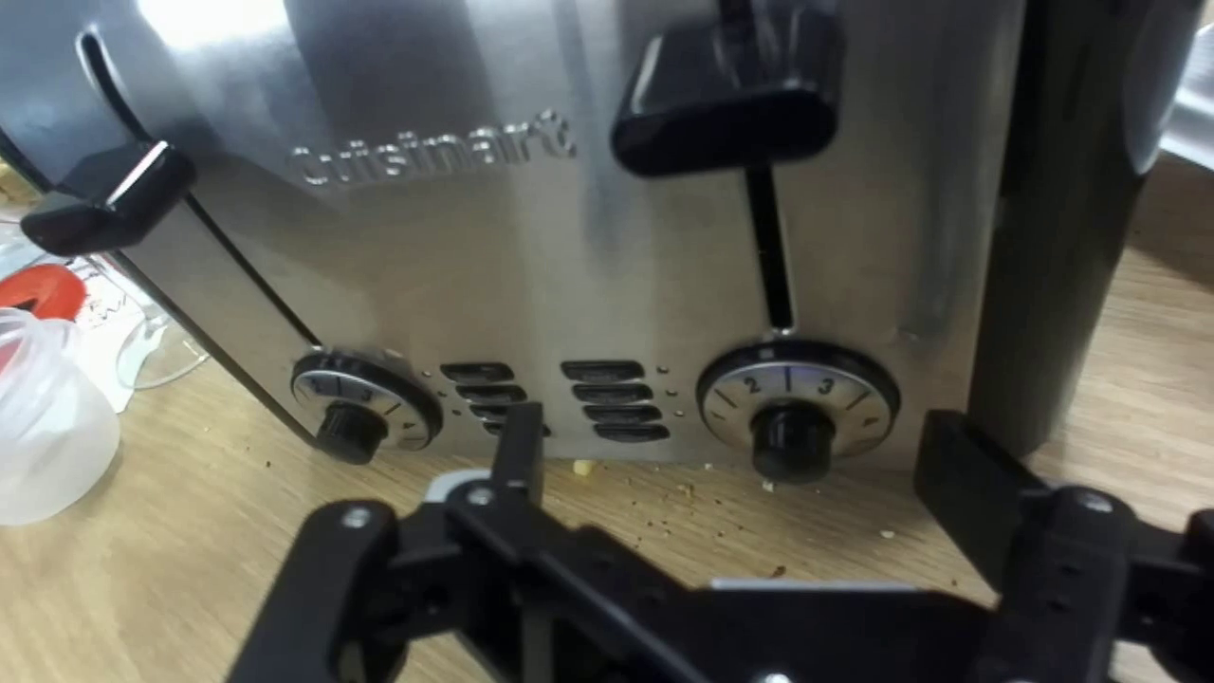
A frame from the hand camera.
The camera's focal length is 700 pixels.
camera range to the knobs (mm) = 171
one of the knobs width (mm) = 19
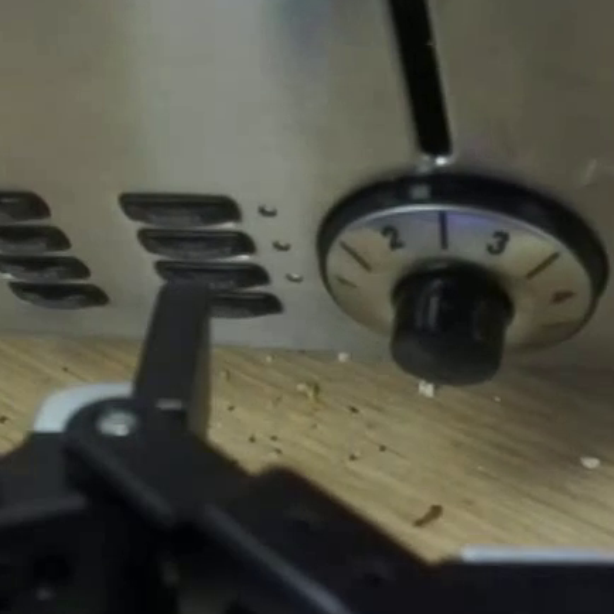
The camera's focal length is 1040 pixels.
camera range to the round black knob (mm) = 174
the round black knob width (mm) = 19
